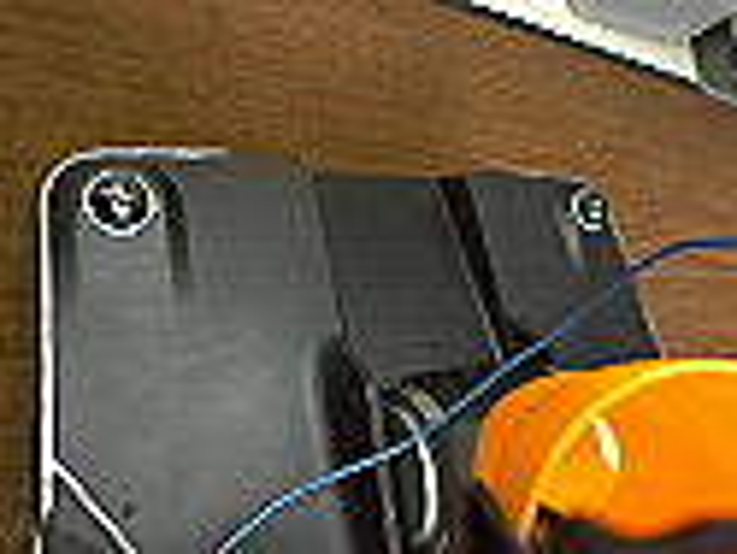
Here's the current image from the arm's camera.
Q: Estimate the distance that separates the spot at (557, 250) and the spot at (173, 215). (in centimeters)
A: 43.1 centimeters
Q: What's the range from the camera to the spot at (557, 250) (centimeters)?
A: 63.7 centimeters
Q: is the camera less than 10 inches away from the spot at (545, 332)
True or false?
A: False
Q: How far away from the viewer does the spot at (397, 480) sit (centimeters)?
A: 39.5 centimeters
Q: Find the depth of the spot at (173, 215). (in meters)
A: 0.457 meters
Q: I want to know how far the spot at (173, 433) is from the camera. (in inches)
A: 15.9 inches
